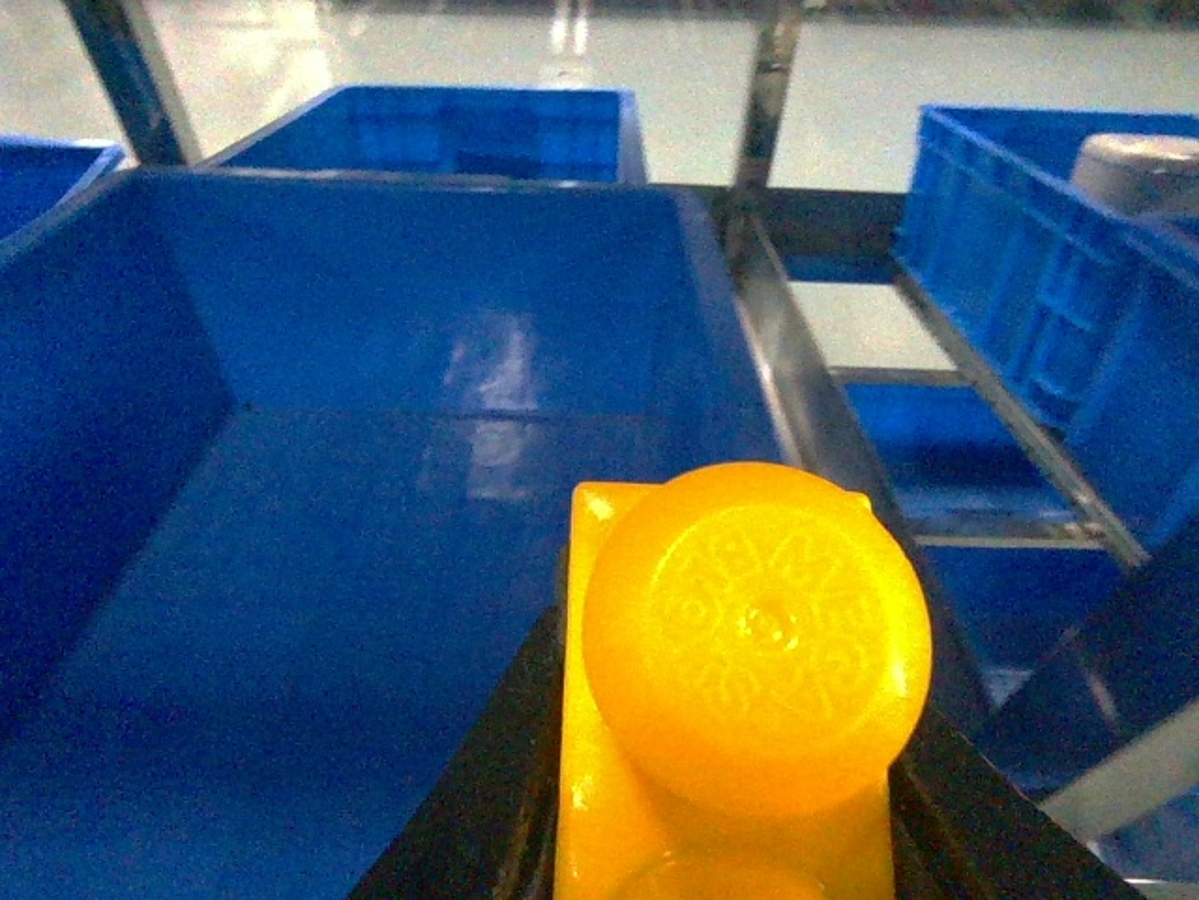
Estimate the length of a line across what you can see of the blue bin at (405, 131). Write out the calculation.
Actual span ≈ 32.9 cm
Endpoints: (265, 129), (640, 137)
Span in the image = √((640 - 265)² + (137 - 129)²) = 375 px
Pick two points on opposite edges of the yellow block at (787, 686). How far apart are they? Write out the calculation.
Actual span ≈ 3.2 cm
Endpoints: (566, 677), (925, 692)
Span in the image = √((925 - 566)² + (692 - 677)²) = 359 px
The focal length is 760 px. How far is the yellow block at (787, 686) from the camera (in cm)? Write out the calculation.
Depth = focal length × actual span / span in the image = 760 × 3.2 / 359 = 6.8 cm
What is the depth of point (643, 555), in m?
0.07
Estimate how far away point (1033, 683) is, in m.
0.25
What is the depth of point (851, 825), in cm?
6.9
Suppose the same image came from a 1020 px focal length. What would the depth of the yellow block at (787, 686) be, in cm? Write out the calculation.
Depth = focal length × actual span / span in the image = 1020 × 3.2 / 359 = 9.1 cm
